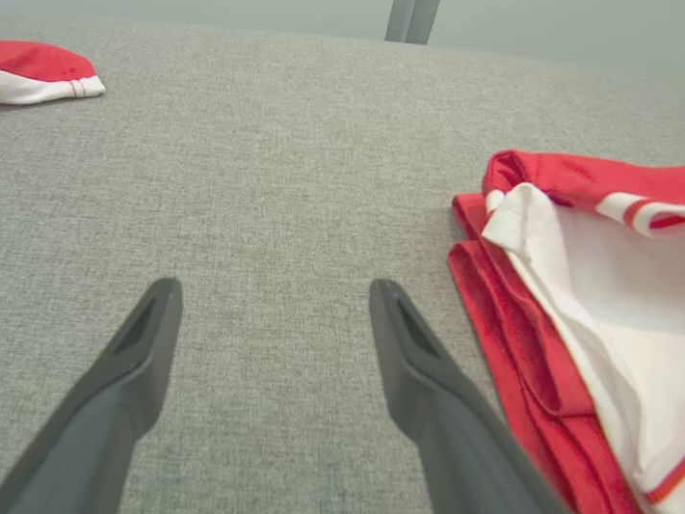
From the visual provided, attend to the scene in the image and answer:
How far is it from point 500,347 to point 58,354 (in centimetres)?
14.6

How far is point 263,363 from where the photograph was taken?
15.2 cm

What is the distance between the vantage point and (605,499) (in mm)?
132

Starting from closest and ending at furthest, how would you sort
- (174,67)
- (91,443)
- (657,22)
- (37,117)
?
(91,443)
(37,117)
(174,67)
(657,22)

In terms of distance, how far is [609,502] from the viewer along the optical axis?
0.431ft

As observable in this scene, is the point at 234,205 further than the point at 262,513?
Yes

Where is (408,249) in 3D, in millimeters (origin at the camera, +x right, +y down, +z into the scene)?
(27, -3, 200)

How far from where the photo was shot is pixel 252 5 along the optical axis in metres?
0.65

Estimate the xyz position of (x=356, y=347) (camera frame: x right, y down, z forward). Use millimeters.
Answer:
(5, 31, 163)

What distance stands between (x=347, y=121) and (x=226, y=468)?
195 mm

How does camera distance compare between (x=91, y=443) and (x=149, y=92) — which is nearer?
(x=91, y=443)

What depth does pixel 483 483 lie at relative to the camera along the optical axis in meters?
0.07

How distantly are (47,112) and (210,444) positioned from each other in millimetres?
196

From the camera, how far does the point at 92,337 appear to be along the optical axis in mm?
144

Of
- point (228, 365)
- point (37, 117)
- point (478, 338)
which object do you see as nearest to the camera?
point (228, 365)

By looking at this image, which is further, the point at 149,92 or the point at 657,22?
the point at 657,22

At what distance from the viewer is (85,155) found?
0.669 feet

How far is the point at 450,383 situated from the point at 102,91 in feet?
0.81

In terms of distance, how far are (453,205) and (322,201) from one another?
57mm

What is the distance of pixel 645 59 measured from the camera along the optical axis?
79.9 centimetres

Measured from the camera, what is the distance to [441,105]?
0.30 metres

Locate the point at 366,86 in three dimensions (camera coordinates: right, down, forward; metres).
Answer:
(0.015, -0.107, 0.305)
